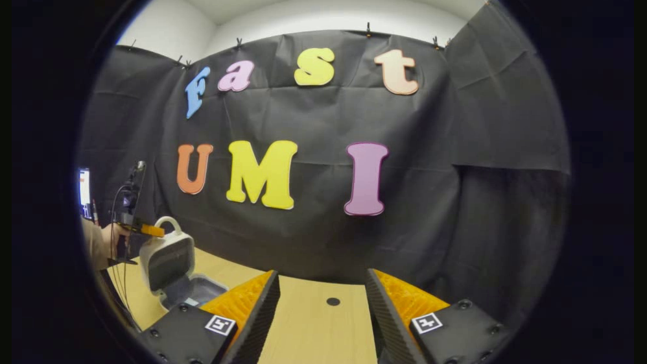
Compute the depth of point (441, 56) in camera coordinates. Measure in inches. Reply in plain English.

Point (441, 56) appears at a camera distance of 30.4 inches.

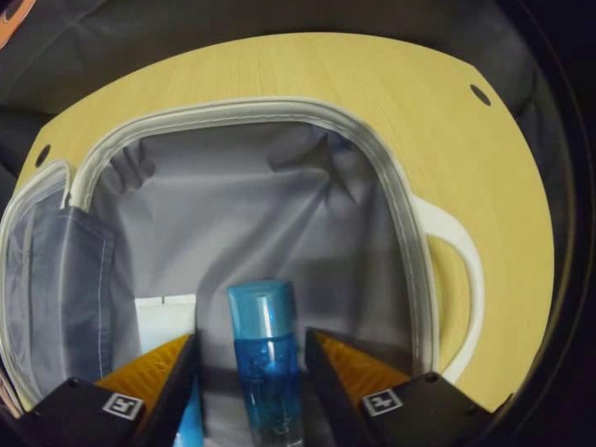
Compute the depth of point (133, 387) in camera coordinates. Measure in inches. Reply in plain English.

Point (133, 387) appears at a camera distance of 2.8 inches.

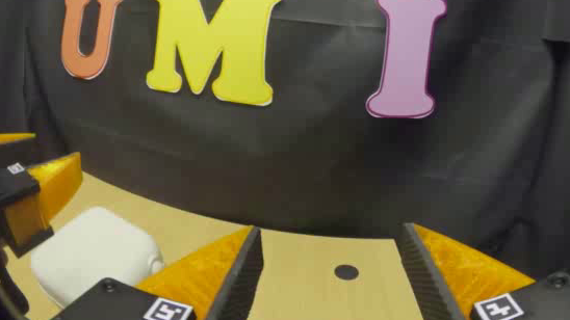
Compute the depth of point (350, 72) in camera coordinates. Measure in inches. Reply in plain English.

Point (350, 72) appears at a camera distance of 25.4 inches.

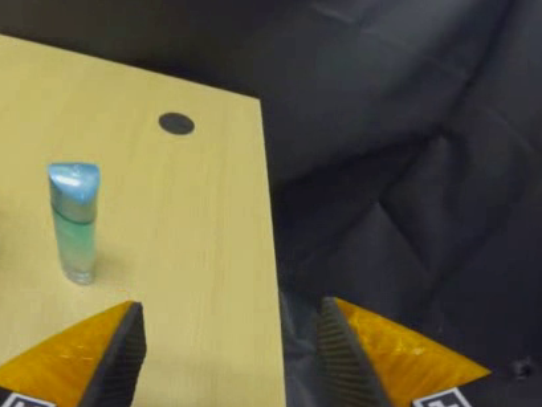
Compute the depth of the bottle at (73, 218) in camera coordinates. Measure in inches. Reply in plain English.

The bottle at (73, 218) appears at a camera distance of 11.2 inches.

